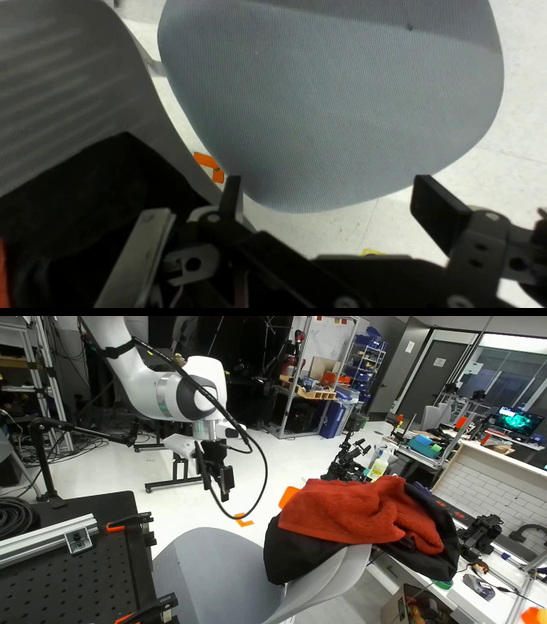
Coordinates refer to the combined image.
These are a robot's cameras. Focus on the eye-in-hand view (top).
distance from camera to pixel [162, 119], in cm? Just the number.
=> 53
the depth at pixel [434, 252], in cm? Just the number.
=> 116
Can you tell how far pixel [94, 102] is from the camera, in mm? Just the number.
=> 425
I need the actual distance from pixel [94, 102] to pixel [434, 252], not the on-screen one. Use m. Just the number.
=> 1.19
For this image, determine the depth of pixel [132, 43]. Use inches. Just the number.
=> 19
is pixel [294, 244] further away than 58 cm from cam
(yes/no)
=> yes
